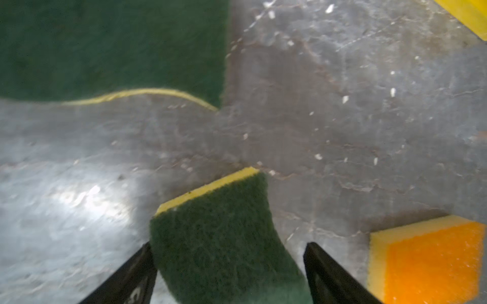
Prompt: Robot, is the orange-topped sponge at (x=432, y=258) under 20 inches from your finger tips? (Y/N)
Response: Y

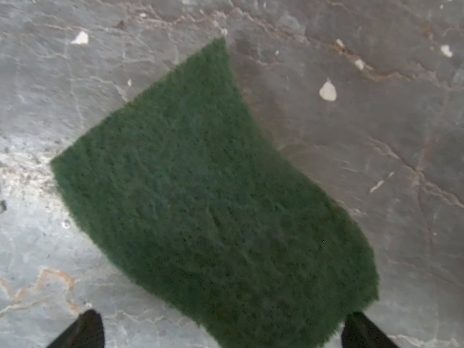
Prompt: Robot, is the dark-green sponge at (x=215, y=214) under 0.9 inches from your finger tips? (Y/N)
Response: N

